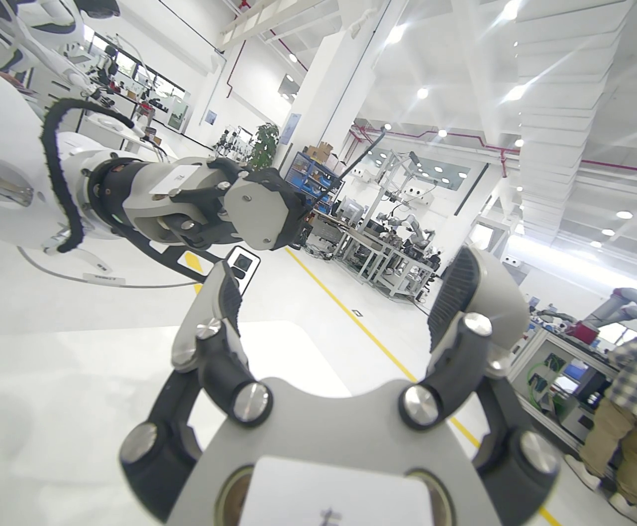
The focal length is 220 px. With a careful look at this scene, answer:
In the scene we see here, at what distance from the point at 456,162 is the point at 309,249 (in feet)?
17.965

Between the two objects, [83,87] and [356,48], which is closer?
[83,87]

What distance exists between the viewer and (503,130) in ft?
16.553

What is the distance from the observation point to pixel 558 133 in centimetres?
417.1

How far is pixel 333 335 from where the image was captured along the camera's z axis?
196.3cm

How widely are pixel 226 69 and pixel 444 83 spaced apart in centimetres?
538.2

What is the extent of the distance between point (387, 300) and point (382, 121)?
5.471 meters

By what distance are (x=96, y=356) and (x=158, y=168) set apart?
303 mm

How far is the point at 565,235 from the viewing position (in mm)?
5964

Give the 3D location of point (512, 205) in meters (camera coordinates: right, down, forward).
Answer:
(5.088, -1.163, 6.433)

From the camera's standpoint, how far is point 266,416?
5.3 cm

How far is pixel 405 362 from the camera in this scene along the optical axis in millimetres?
2158

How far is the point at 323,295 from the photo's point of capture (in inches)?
104.47

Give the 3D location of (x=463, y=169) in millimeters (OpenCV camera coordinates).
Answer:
(3768, -2295, 6640)

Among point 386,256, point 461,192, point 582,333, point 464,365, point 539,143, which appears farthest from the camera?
point 461,192

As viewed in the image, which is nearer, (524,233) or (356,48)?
(356,48)

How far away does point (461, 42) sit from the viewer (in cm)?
409.6

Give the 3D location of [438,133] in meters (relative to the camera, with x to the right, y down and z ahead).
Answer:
(2.873, -3.222, 6.318)

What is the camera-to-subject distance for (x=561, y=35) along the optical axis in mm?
3110

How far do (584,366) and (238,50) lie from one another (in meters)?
8.760

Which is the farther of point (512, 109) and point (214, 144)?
point (214, 144)

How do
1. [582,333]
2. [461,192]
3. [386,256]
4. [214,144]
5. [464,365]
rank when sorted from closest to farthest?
[464,365] < [582,333] < [386,256] < [214,144] < [461,192]

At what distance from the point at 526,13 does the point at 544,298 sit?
5944 mm
